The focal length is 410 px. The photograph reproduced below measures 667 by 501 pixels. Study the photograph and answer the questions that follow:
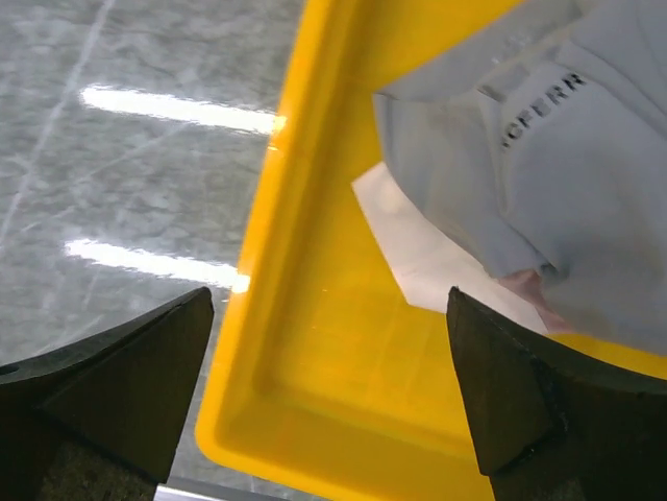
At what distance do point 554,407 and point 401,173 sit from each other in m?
0.193

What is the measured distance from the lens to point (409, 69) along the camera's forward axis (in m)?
0.255

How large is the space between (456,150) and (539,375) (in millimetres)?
173

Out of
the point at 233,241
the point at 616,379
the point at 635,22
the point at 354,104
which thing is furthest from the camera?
the point at 233,241

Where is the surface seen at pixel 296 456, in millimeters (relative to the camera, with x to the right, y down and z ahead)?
(-27, 126, 247)

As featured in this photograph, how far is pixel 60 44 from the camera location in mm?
271

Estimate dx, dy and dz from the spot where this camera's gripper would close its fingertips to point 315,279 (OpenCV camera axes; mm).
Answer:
(-12, 2, 129)

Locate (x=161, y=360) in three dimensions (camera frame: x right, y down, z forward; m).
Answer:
(-0.048, 0.030, 0.109)

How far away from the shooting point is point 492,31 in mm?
247

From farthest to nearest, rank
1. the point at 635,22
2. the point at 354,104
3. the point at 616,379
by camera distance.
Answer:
the point at 354,104, the point at 635,22, the point at 616,379

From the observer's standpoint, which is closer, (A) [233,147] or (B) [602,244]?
(B) [602,244]

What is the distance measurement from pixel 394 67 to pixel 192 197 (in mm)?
158

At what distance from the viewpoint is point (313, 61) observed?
202mm

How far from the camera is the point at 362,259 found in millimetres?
274

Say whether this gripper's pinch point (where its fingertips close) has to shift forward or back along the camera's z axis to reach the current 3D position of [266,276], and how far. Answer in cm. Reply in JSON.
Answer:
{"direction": "forward", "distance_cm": 8.8}

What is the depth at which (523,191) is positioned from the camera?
0.201m

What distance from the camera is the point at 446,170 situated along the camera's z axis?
0.767ft

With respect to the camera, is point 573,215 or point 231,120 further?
point 231,120

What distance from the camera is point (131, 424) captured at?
95mm

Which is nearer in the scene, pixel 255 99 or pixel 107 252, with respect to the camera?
pixel 255 99

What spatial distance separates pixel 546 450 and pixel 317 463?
200mm

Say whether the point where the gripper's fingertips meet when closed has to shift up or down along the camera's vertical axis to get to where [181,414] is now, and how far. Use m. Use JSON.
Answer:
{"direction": "down", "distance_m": 0.032}

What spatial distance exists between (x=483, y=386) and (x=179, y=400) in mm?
87

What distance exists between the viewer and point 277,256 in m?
0.245

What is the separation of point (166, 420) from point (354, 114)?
8.14 inches

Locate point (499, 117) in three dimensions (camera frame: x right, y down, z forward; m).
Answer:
(0.080, -0.066, 0.206)

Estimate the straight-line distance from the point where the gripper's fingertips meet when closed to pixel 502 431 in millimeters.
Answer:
73
